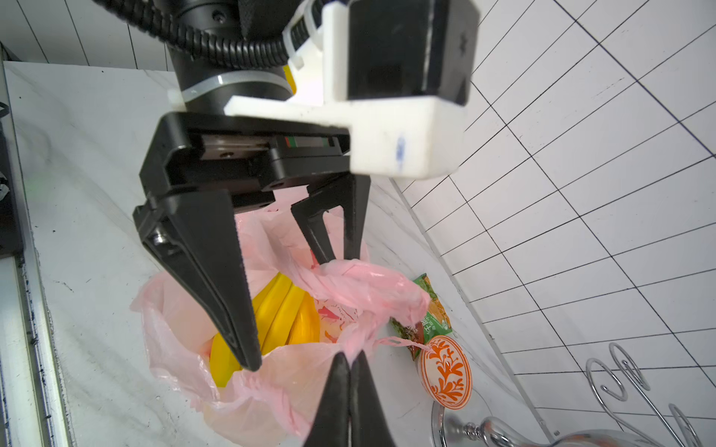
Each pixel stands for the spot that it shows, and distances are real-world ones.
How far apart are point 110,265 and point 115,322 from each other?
3.05 inches

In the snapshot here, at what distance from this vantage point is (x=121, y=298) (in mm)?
350

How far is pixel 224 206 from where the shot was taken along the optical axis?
0.351ft

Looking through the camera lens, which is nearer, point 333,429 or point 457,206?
point 333,429

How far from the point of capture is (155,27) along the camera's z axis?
3.76 inches

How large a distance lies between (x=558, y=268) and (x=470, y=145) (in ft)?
1.00

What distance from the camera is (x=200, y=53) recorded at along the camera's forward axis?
106mm

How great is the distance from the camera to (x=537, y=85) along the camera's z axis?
475mm

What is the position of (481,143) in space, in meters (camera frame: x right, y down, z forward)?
(0.306, -0.171, 0.572)

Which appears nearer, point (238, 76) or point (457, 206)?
point (238, 76)

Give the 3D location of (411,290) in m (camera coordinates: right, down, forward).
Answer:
(0.039, 0.039, 0.153)

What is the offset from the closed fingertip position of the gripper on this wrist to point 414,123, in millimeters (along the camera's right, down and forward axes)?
(17, -76, -27)

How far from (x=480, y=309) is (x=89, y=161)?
0.87m

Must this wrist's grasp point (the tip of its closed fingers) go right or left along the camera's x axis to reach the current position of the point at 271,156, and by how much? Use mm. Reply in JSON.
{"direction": "left", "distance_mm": 35}

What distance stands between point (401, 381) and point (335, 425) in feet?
1.60

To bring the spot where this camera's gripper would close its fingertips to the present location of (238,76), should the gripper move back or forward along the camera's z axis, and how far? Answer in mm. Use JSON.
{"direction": "forward", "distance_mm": 20}

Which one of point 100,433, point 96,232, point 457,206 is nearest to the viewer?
point 100,433

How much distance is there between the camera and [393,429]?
43.3 centimetres

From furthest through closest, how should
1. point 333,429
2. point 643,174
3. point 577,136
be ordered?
point 577,136, point 643,174, point 333,429

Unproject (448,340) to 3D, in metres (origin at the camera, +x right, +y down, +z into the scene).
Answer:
(0.205, 0.222, 0.506)

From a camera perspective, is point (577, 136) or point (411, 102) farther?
point (577, 136)

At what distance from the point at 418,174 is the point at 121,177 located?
53.1cm

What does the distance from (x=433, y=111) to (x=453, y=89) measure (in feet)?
0.04

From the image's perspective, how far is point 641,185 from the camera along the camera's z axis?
40.4cm

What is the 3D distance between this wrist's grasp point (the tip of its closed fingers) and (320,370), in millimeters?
73

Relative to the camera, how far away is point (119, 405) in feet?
1.00

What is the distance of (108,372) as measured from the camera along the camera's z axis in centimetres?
31.4
